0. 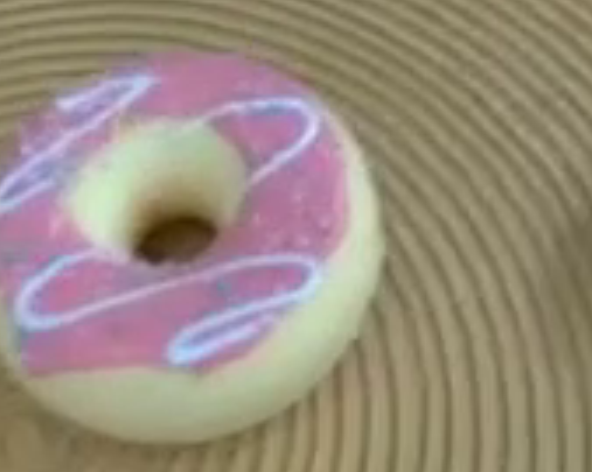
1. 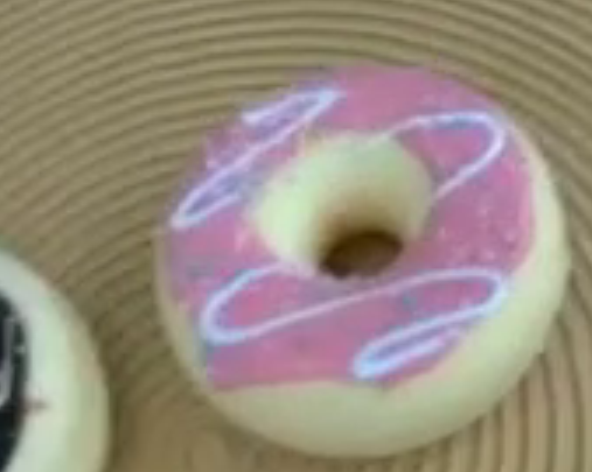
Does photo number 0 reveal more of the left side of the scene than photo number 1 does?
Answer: No
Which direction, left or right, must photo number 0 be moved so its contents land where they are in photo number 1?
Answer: Right
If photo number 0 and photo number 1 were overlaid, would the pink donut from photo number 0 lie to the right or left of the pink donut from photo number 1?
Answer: Left
